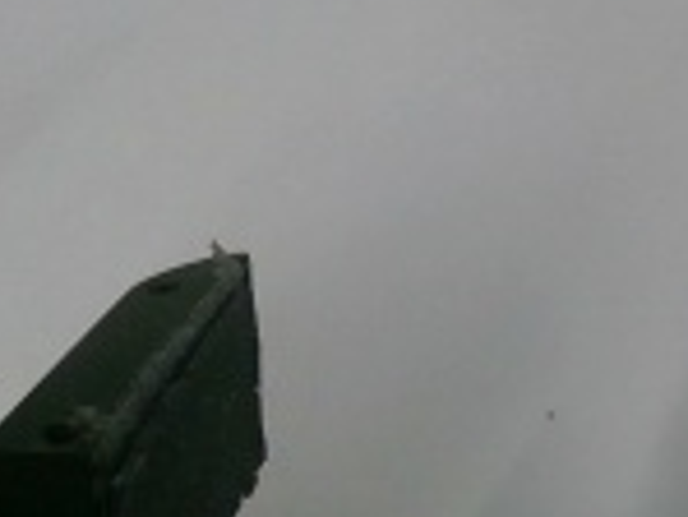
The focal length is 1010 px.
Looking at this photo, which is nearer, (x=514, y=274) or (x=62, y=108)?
(x=514, y=274)

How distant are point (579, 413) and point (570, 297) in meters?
0.021

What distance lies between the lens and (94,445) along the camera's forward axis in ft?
0.231

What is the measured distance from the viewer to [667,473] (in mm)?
144

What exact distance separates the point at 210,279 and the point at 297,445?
0.212 feet

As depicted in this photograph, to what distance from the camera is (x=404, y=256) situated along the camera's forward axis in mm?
172

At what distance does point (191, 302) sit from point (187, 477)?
0.016 meters

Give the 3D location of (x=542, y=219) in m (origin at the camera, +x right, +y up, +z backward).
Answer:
(0.035, 0.007, -0.173)

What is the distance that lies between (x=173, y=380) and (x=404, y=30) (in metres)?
0.138

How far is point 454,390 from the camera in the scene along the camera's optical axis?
0.156m

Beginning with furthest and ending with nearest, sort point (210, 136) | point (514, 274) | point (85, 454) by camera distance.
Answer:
point (210, 136) > point (514, 274) > point (85, 454)

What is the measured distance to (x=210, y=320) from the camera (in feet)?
0.291

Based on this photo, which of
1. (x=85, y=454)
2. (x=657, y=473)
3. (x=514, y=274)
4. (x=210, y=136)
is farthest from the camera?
(x=210, y=136)

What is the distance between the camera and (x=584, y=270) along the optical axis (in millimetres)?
166

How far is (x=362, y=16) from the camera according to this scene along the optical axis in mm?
208

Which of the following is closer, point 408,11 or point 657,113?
point 657,113

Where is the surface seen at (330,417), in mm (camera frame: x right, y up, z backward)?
(-2, -24, -155)

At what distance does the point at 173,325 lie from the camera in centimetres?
8.6

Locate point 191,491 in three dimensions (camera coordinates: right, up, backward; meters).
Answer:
(-0.012, -0.019, -0.084)

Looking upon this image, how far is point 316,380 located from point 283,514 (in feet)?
0.072

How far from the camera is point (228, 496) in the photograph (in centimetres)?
9.2

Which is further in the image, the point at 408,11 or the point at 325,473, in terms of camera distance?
the point at 408,11

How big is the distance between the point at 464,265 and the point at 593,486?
0.044m
